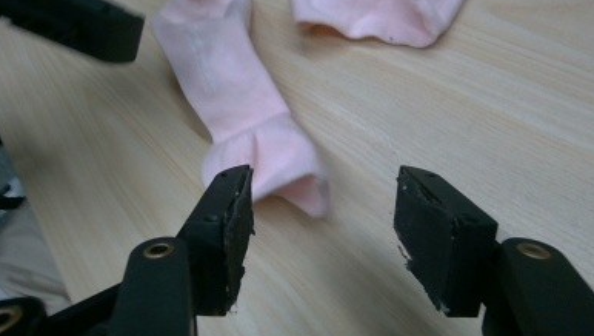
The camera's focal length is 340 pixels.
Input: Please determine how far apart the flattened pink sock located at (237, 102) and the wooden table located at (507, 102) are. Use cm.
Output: Approx. 12.2 centimeters.
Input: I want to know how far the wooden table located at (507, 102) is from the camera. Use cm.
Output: Approx. 14.1 centimeters.
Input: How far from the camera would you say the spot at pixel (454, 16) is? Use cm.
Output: Approx. 17.0 centimeters.
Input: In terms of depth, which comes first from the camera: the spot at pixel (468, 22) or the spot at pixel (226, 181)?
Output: The spot at pixel (226, 181).
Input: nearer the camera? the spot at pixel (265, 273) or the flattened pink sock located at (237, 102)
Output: The spot at pixel (265, 273).
